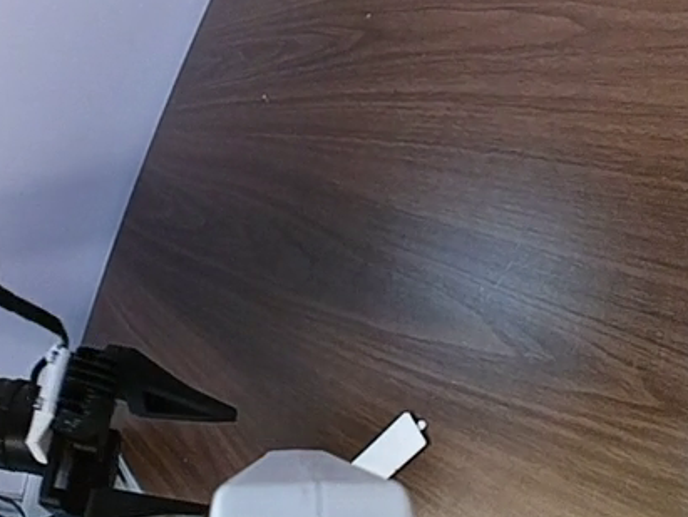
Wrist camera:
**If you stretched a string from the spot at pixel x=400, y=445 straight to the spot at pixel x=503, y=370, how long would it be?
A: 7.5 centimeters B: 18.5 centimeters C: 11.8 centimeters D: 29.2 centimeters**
A

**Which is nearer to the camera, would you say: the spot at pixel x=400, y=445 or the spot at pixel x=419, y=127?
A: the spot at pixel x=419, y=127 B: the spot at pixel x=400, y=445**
B

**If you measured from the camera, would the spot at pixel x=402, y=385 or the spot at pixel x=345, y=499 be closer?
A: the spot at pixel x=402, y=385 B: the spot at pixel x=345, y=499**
B

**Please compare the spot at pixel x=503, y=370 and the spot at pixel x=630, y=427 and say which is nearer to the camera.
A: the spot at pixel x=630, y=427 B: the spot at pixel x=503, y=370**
A

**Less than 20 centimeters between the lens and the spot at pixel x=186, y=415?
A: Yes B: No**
B

